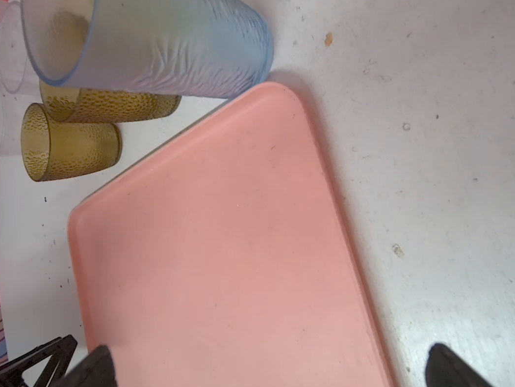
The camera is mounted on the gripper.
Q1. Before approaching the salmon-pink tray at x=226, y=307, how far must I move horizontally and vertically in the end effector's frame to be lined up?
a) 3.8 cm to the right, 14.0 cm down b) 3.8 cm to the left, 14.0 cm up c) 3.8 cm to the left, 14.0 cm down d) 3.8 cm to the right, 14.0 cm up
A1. c

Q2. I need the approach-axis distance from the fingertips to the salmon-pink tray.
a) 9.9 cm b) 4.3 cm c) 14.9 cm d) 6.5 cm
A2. c

